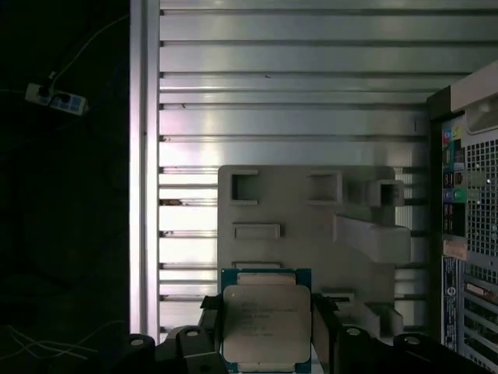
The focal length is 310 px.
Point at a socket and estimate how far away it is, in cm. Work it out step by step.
Location: (76, 105)
Edge pixels: (27, 91), (86, 107)
Apparent span = sqrt((86 - 27)^2 + (107 - 91)^2) = 61 px
Real span: about 23.6 cm
Distance from the camera = focal length * real span / apparent span = 310 * 23.6 / 61 = 119.9 cm
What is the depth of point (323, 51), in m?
0.383
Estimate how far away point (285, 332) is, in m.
0.144
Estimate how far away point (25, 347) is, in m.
1.191
